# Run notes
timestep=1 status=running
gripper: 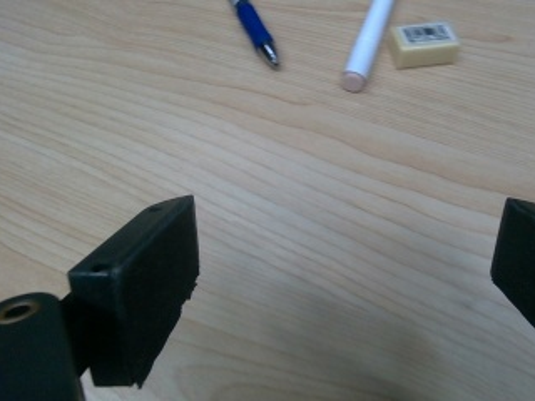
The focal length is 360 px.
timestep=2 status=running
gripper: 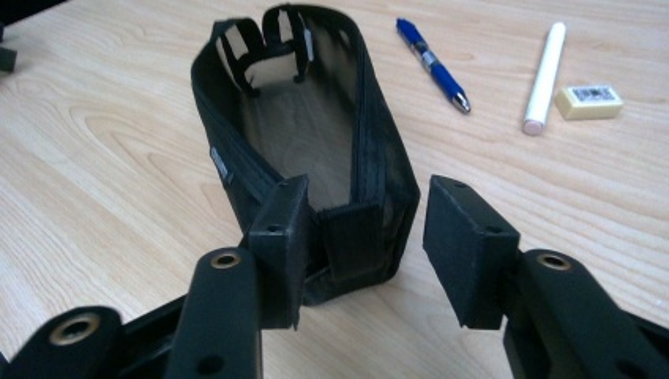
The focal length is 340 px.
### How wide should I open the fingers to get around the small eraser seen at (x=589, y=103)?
about 2.4 centimeters

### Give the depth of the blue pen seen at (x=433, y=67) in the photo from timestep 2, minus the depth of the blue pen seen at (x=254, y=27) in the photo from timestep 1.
7.0 centimeters

